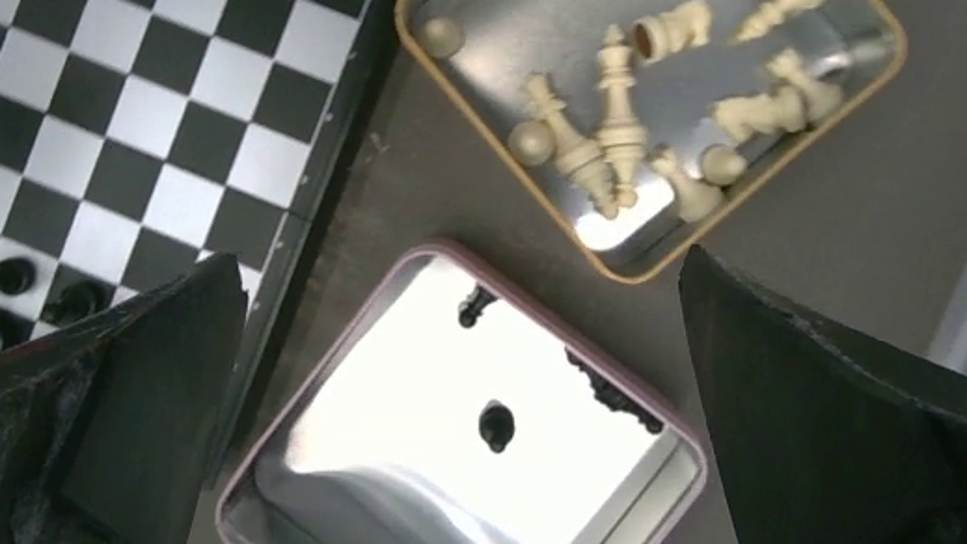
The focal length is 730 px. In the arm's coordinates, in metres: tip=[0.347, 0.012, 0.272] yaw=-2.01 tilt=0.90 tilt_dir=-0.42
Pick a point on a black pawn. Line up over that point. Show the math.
Black pawn: at (12, 274)
Spot straight below the gripper: (480, 218)
Gap right in the picture ≈ -0.251 m
Gap up in the picture ≈ -0.031 m
Picture right, in the arm's axes = (cos(yaw), sin(yaw)) = (cos(-2.01), sin(-2.01)) = (-0.425, -0.905)
Picture up, in the arm's axes = (-sin(yaw), cos(yaw)) = (0.905, -0.425)
Move = gap right × picture right + gap up × picture up = -0.251 × (-0.425, -0.905) + (-0.031) × (0.905, -0.425) = (0.079, 0.240) m
Target = tip + move = (0.347, 0.012) + (0.079, 0.240) = (0.426, 0.252) m
Length of the move = √(0.079² + 0.240²) = 0.253 m
Lined up before moving (within 0.02 m)? 0.253 ≥ 0.02, so no
